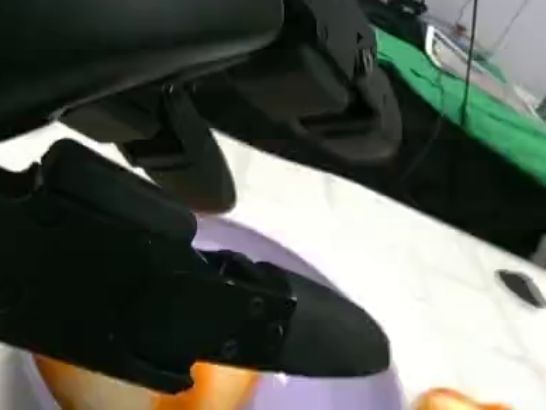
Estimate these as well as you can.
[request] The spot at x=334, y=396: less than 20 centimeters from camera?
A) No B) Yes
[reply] A)
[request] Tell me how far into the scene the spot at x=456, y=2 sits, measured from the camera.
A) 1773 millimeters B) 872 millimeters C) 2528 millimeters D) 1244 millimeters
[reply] A)
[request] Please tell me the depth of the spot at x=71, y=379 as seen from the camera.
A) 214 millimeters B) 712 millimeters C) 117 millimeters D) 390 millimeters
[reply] A)
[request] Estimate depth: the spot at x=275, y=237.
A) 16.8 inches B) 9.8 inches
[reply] A)
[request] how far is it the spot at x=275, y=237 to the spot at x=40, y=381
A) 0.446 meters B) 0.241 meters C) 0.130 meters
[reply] B)
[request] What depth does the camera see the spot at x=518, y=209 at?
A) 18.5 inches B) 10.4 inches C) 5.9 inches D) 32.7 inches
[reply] D)
